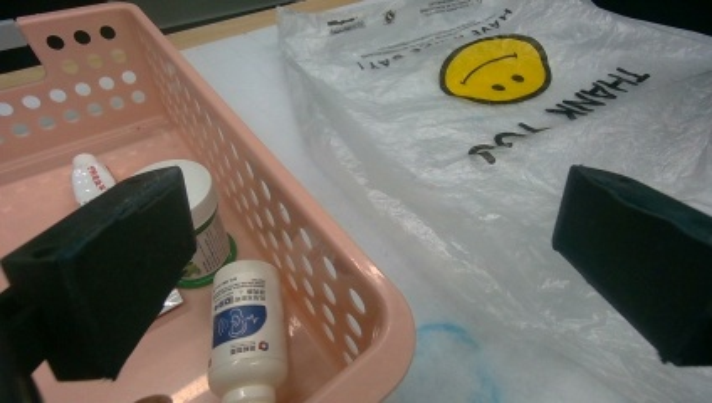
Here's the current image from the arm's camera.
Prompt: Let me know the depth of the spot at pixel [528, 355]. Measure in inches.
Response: 6.8

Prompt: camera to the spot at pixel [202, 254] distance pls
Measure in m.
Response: 0.175

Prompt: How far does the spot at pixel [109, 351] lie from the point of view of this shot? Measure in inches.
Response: 2.3

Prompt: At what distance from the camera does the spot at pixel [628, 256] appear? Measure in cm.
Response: 6.7

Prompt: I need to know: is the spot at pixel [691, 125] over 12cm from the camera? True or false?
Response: True.

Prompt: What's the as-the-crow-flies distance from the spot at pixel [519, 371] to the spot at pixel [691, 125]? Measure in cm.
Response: 27.6

